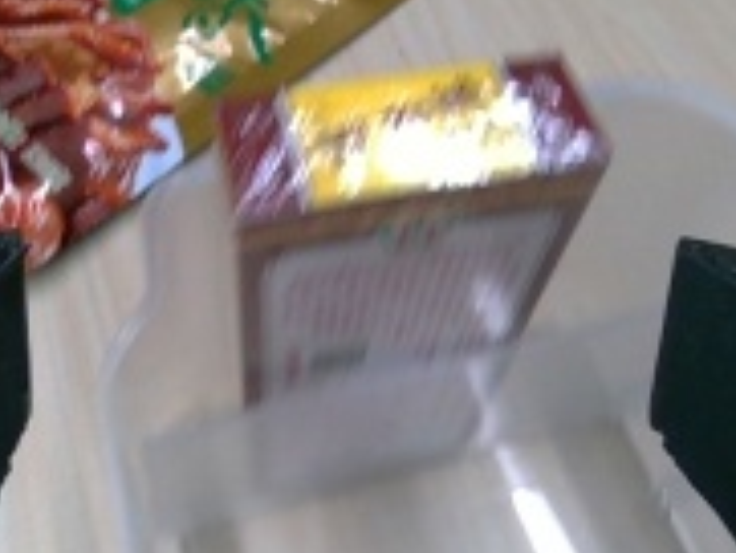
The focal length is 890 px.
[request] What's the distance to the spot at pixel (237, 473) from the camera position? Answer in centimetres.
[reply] 20.2
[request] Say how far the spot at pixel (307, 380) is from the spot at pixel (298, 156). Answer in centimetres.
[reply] 6.1
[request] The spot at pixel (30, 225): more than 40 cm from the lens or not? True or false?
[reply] False.
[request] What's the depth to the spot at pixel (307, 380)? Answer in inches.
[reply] 7.1
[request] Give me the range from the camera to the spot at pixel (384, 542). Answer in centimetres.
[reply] 23.3
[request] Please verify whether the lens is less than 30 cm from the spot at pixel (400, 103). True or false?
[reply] True.
